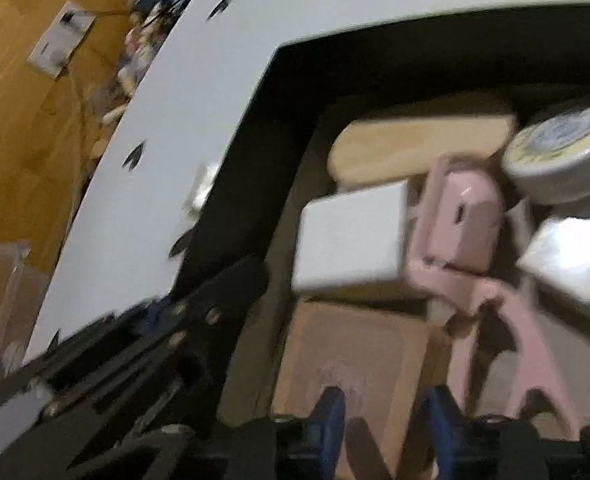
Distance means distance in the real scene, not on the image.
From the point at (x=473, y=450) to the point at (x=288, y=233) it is 6.5 inches.
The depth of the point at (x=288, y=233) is 9.3 inches.
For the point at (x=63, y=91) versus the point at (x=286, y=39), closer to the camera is the point at (x=286, y=39).
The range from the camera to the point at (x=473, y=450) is 3.2 inches.
